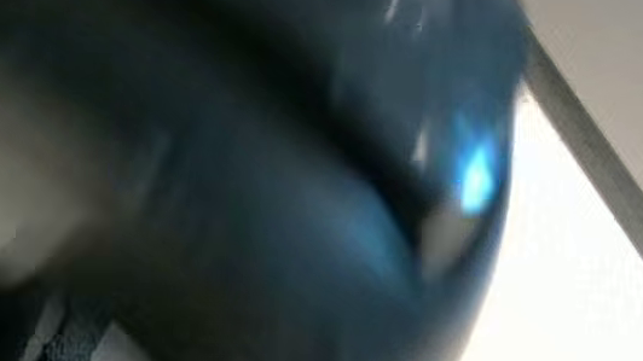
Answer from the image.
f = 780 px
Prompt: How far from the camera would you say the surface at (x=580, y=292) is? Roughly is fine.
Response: The depth is 0.27 m.

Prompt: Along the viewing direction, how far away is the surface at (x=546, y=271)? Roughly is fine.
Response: It's roughly 0.27 m from the lens.

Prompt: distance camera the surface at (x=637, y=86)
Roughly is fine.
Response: Somewhere near 0.30 m.

